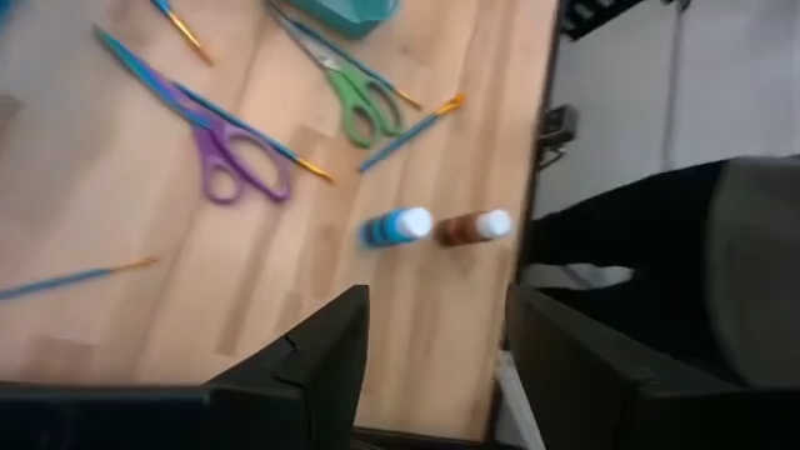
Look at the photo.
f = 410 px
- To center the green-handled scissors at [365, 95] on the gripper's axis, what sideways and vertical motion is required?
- Left: 54 millimetres and up: 41 millimetres.
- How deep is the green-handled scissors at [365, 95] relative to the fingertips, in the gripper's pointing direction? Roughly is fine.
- 378 millimetres.
